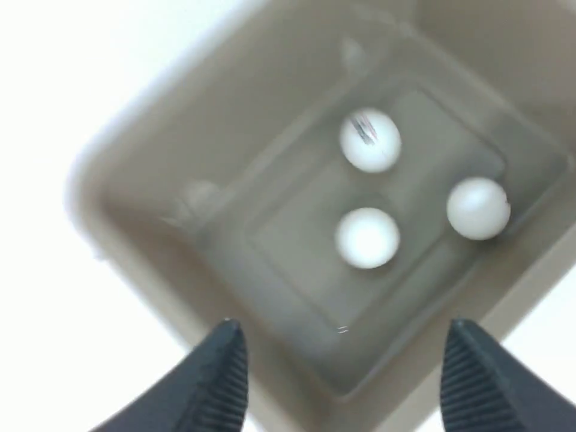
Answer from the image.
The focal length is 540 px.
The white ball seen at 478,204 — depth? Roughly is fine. about 33 centimeters
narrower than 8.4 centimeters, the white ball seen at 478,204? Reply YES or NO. YES
